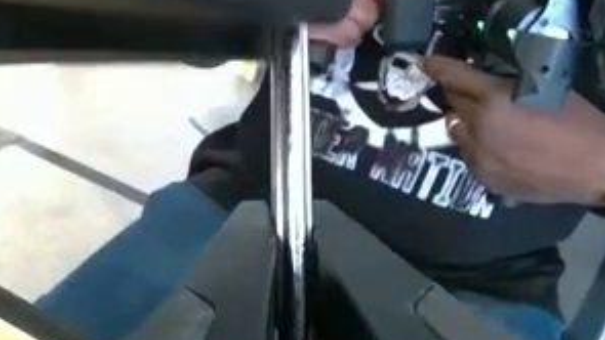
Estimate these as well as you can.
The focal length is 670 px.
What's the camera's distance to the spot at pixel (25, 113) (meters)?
~2.279 meters
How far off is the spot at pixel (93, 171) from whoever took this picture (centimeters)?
~209.7 centimeters
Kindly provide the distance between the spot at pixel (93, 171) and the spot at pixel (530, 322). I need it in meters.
~1.630 meters
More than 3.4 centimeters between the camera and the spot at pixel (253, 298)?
Yes
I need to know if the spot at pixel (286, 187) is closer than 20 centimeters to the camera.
Yes
